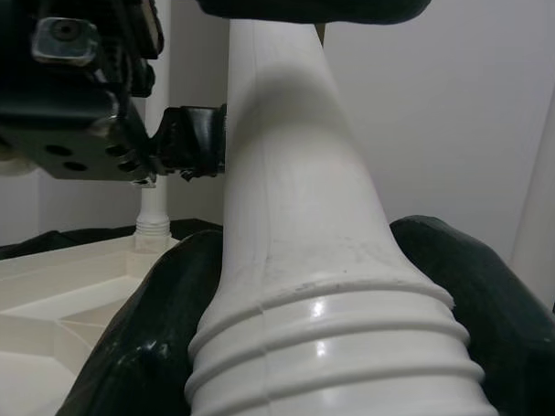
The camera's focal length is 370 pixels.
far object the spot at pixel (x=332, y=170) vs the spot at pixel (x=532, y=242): the spot at pixel (x=532, y=242)
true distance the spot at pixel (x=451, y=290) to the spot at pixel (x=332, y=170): 1.2 inches
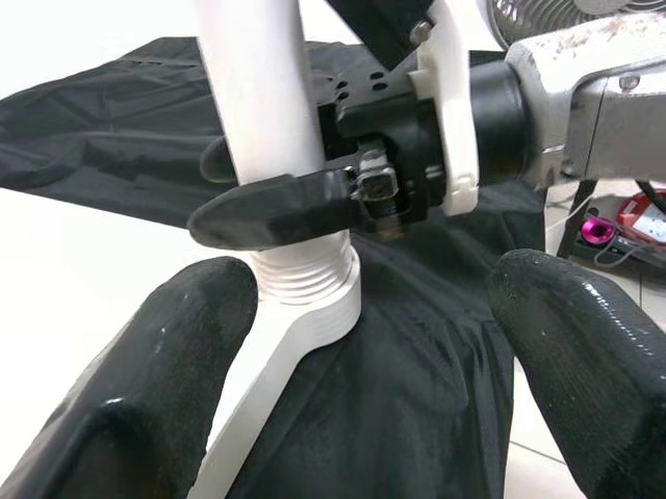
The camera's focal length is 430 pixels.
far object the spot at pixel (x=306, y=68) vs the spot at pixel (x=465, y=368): the spot at pixel (x=465, y=368)
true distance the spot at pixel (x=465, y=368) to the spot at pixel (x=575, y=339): 5.0 inches
